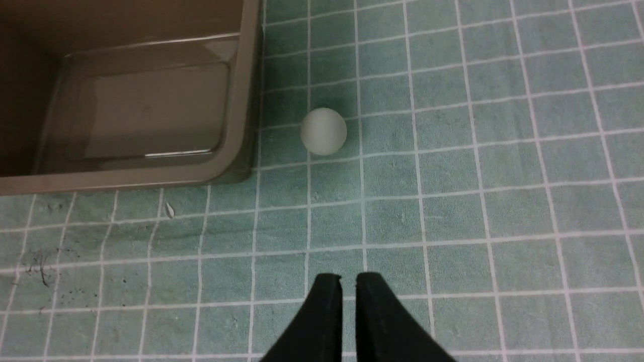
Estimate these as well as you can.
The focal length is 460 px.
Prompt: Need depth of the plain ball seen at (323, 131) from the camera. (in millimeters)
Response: roughly 381 millimeters

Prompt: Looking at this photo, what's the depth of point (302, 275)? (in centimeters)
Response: roughly 37.6 centimeters

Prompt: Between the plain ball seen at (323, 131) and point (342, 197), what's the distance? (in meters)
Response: roughly 0.059 meters

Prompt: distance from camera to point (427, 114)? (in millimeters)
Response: roughly 401 millimeters

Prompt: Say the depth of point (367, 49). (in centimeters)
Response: roughly 43.8 centimeters

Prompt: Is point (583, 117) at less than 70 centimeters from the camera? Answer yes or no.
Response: yes

